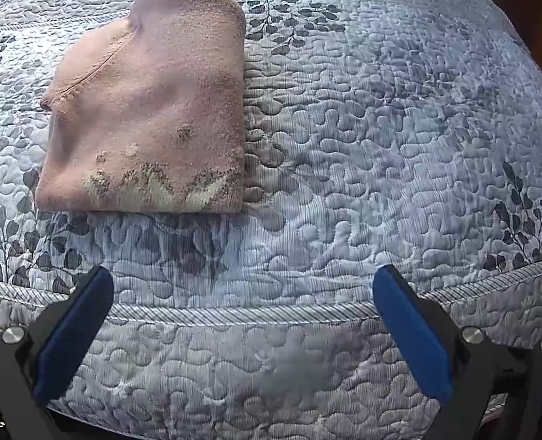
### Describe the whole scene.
A folded pink knit garment, which looks like a sweater, rests toward the upper left of a bed covered with a pale bluish-grey quilted spread. The spread has dark leafy sprigs and a striped band running across it. Two dark gripper fingers with blue pads are visible at the lower left and lower right.

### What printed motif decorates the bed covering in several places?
Dark grey leafy sprigs are printed on it.

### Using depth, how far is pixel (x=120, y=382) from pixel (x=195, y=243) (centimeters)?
15.9

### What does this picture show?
A folded pink knit garment lies on a pale quilted bedspread, with two blue-padded gripper fingers reaching in from the bottom corners.

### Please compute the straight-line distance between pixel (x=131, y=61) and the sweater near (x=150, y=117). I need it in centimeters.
8.8

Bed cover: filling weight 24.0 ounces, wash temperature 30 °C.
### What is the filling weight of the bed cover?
The filling weight is 24.0 ounces.

